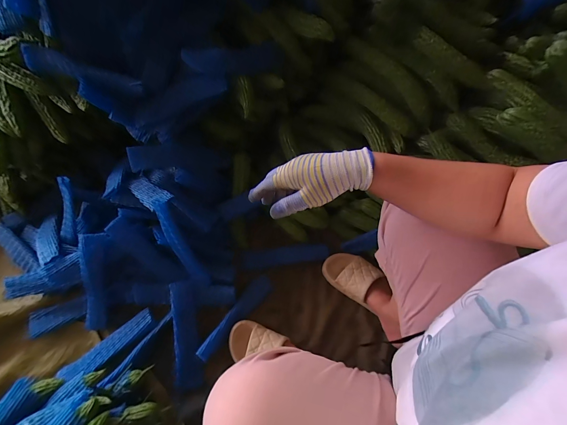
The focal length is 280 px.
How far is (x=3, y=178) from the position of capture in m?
0.70

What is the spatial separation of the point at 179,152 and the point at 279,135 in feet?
0.84

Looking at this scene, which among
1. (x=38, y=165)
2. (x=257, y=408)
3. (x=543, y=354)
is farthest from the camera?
(x=38, y=165)

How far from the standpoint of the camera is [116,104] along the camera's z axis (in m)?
0.61

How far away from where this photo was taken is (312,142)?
758mm

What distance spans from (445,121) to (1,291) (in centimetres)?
113.4

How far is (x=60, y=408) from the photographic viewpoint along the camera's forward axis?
0.48 m

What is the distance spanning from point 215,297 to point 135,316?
190mm

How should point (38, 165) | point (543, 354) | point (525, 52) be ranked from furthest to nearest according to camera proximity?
1. point (38, 165)
2. point (525, 52)
3. point (543, 354)

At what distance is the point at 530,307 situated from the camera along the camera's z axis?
0.21 m

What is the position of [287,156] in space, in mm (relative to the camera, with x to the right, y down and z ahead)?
(10, -149, 734)

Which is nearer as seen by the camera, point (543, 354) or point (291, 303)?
point (543, 354)

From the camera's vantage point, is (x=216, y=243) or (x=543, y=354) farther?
(x=216, y=243)

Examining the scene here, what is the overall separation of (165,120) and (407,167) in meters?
0.53

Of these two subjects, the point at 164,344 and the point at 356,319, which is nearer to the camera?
the point at 164,344

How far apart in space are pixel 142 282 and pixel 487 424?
0.68 m

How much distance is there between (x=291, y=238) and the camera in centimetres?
76.8

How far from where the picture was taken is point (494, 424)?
0.553 feet

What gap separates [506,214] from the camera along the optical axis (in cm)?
31.9

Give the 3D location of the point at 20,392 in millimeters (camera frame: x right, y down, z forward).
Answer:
(-484, 331, 512)

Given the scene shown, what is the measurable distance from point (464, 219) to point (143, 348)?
2.212ft

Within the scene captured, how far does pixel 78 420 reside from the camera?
18.09 inches

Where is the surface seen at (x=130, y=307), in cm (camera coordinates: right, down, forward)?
(-36.8, 22.8, 66.8)
